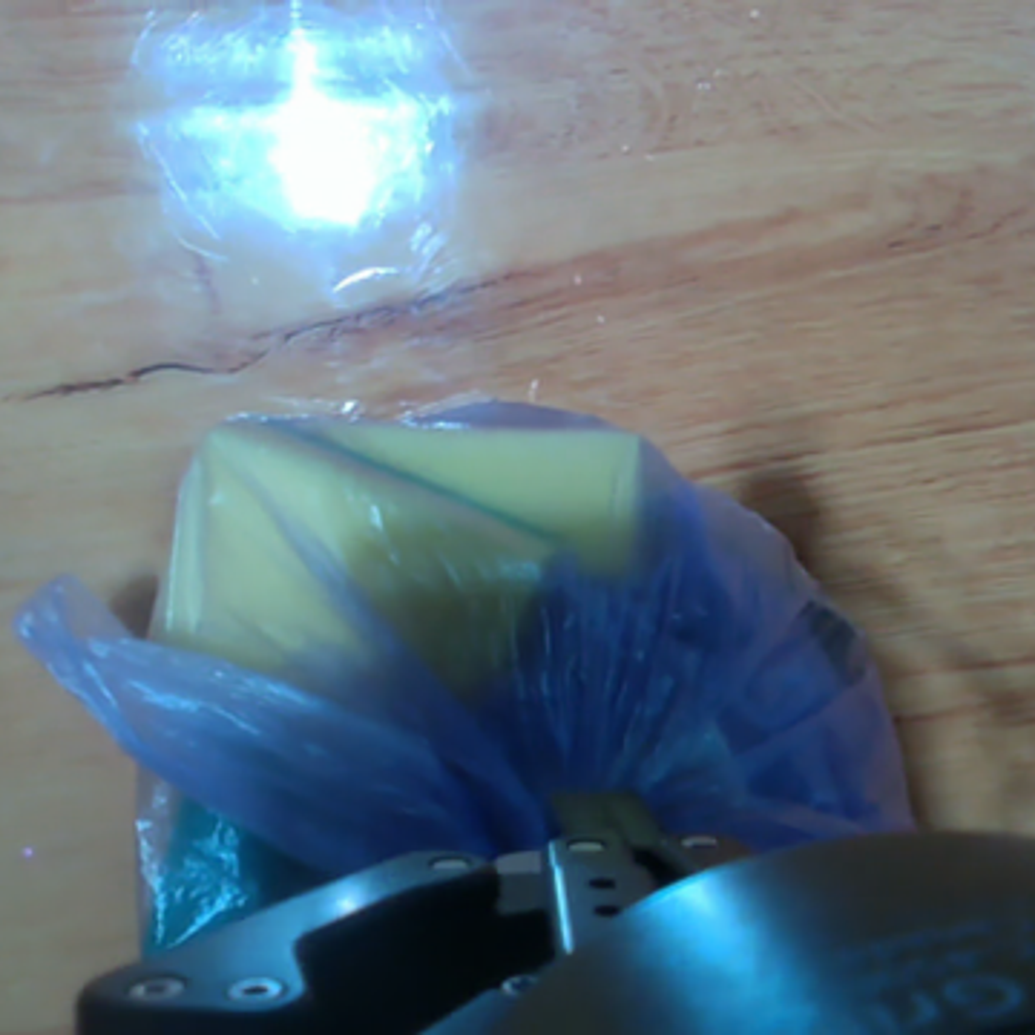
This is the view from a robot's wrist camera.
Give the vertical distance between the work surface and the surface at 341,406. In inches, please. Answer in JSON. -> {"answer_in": 0.0}
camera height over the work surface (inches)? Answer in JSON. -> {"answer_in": 16.4}
